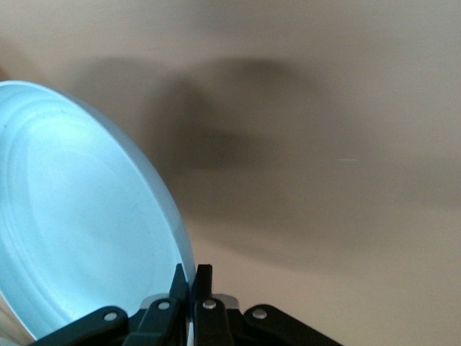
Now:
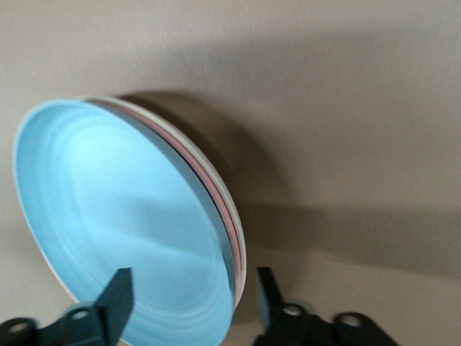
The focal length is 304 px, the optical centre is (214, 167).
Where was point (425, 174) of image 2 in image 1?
[75, 80]
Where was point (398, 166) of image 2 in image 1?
[65, 76]
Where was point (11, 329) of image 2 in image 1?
on the gripper
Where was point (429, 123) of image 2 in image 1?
[66, 53]
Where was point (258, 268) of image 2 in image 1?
on the gripper
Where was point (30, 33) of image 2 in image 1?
out of view
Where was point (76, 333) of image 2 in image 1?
on the gripper
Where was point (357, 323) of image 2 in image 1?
on the gripper
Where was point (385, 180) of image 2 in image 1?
[63, 84]
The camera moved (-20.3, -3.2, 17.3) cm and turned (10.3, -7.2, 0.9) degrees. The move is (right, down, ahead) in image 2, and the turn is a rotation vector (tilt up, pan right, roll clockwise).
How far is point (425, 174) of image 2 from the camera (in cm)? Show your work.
Match in image 1: (75, 80)
Lens distortion: small
Without the rotation = (75, 80) rotated by (-10.3, 7.2, -0.9) degrees = (122, 141)
Parallax in x = 122 - 425 = -303 px
Pixels from centre = 122 - 214 = -92 px
Depth = (focal length * move right - pixels from centre * move ahead) / parallax = (304 * (-20.3) - (-92) * 17.3) / (-303) = (-6171.2 - (-1591.6)) / (-303) = -4579.6 / (-303) = 15.1 cm
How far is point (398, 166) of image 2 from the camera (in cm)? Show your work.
Match in image 1: (65, 76)
Lens distortion: small
Without the rotation = (65, 76) rotated by (-10.3, 7.2, -0.9) degrees = (113, 138)
Parallax in x = 113 - 398 = -285 px
Pixels from centre = 113 - 214 = -101 px
Depth = (focal length * move right - pixels from centre * move ahead) / parallax = (304 * (-20.3) - (-101) * 17.3) / (-285) = (-6171.2 - (-1747.3)) / (-285) = -4423.9 / (-285) = 15.5 cm
